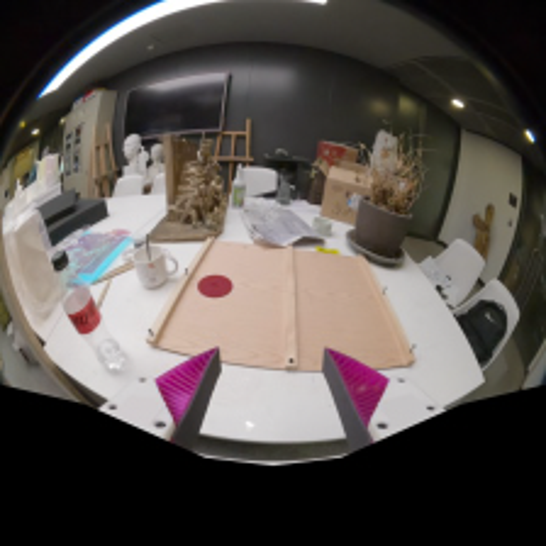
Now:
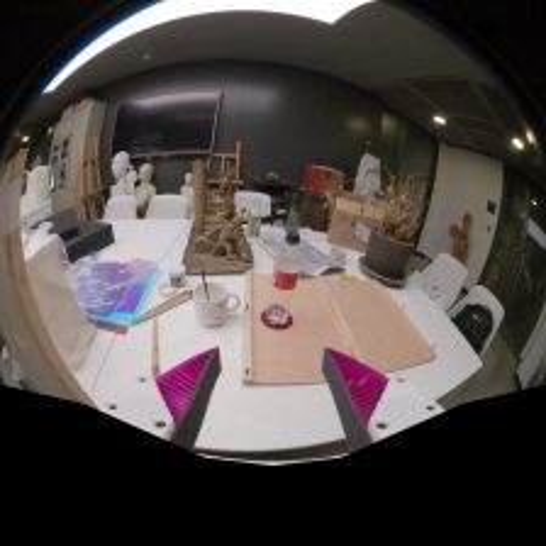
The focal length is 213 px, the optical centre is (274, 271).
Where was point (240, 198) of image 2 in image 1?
[245, 174]
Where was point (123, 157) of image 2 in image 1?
[134, 139]
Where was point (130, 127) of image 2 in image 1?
[141, 112]
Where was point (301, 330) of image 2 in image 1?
[235, 300]
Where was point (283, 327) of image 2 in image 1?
[217, 295]
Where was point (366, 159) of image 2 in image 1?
[381, 137]
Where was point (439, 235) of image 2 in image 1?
[462, 225]
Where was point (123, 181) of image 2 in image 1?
[135, 162]
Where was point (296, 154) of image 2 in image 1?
[308, 131]
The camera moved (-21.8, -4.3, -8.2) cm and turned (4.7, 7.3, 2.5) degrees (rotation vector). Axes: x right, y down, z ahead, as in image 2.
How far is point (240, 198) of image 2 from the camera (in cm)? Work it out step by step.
In image 1: (245, 174)
Lens distortion: too large to triangulate
Estimated depth ≈ 192.2 cm
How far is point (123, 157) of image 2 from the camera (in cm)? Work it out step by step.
In image 1: (134, 139)
Lens distortion: too large to triangulate
Estimated depth ≈ 173.0 cm
